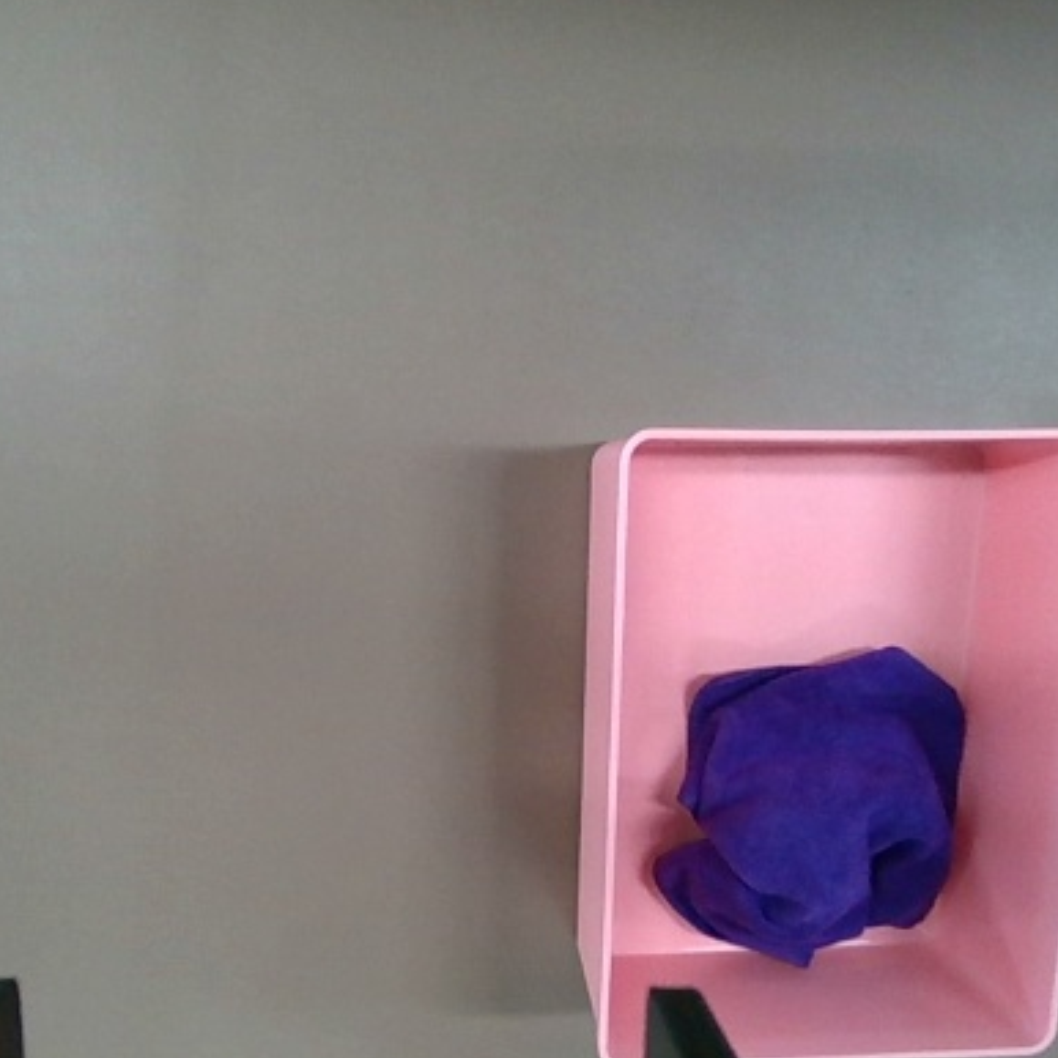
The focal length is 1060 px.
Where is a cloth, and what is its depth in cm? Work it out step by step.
Location: (820, 785)
Opposite edges: (780, 957), (850, 658)
Apparent size = sqrt((850 - 780)^2 + (957 - 658)^2) = 307 px
Actual size ≈ 17.2 cm
Distance from the camera = focal length * actual size / apparent size = 1060 * 17.2 / 307 = 59.4 cm
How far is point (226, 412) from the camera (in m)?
0.557
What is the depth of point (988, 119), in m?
0.549
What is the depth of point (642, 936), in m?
0.633
